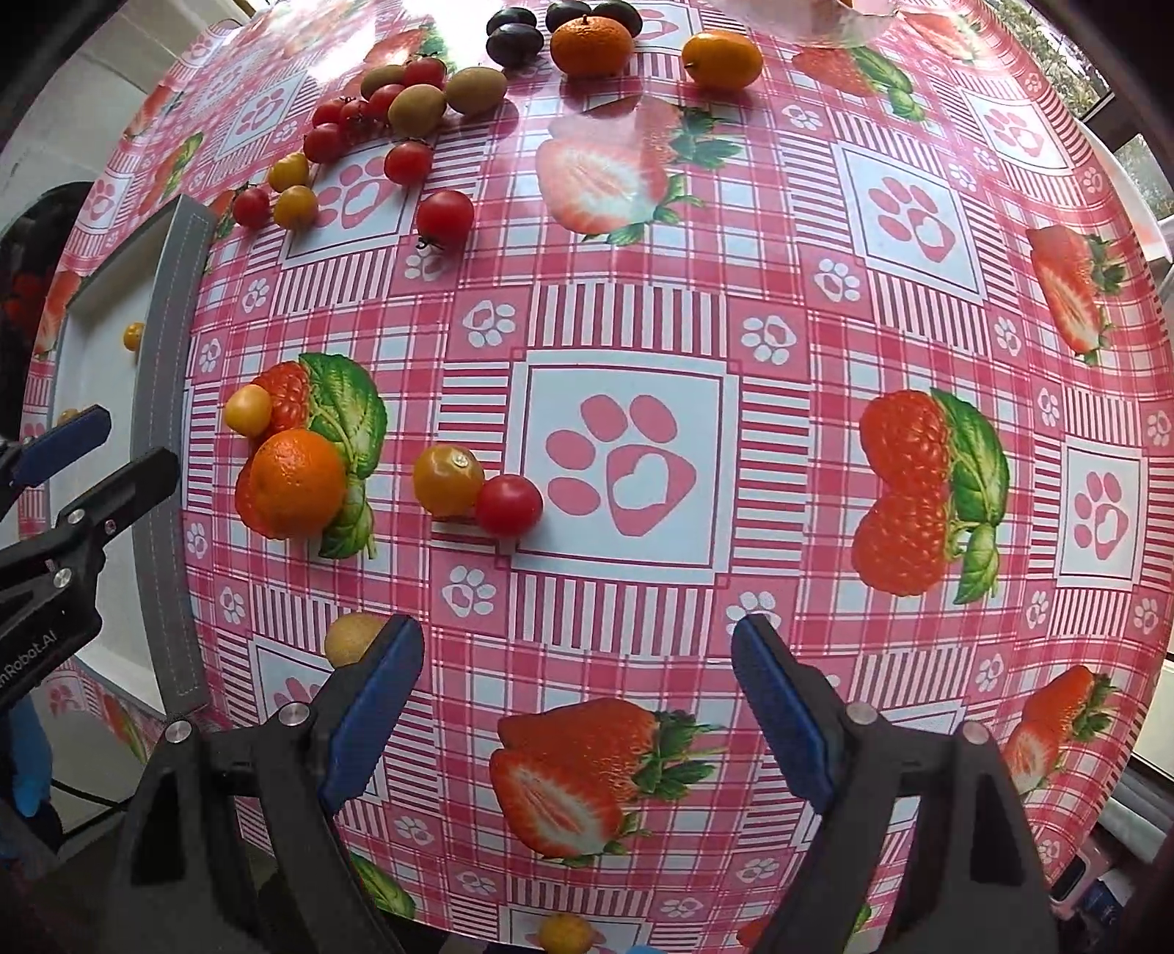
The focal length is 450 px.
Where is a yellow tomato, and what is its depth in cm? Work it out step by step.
Position in the image: (447, 481)
Edge pixels: (431, 515), (460, 447)
Span in pixels = √((460 - 431)² + (515 - 447)²) = 74 px
True span ≈ 2.4 cm
Depth = focal length × true span / span in pixels = 450 × 2.4 / 74 = 14.6 cm
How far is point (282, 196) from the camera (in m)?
0.140
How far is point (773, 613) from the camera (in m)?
0.141
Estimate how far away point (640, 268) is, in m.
0.143
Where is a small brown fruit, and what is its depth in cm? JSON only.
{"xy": [352, 639], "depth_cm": 13.7}
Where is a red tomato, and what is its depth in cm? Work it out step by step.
Position in the image: (508, 505)
Edge pixels: (494, 535), (525, 477)
Span in pixels = √((525 - 494)² + (535 - 477)²) = 66 px
True span ≈ 2.0 cm
Depth = focal length × true span / span in pixels = 450 × 2.0 / 66 = 13.6 cm
